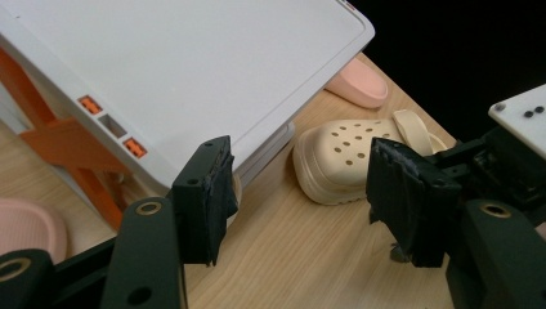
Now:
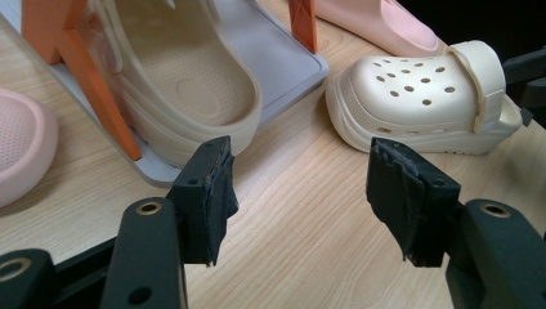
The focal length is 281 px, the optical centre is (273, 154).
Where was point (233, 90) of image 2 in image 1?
hidden
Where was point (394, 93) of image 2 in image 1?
[349, 162]
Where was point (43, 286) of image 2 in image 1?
on the gripper
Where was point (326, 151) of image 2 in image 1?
[295, 208]
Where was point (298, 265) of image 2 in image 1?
out of view
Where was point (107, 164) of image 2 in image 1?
hidden
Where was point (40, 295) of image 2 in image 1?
on the gripper
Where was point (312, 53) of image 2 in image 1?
hidden
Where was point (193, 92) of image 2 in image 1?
hidden
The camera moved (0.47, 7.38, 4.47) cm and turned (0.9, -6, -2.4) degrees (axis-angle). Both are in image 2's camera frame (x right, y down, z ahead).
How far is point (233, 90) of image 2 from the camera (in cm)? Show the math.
Same point in image 1: hidden, so can't triangulate
Estimated depth ≈ 21.8 cm
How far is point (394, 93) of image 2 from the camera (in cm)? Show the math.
Same point in image 1: (349, 162)
Lens distortion: small
Corrected for the turn = (349, 162) rotated by (-0.9, 6, 2.4) degrees = (381, 171)
Disparity in y = 171 - 93 = 78 px
Pixels from centre = 171 - 154 = 17 px
Depth = (focal length · move down - pixels from centre · move ahead) / disparity = (281 · 7.38 - 17 · 4.47) / 78 = (2073.78 - 75.99) / 78 = 1997.79 / 78 = 25.6 cm
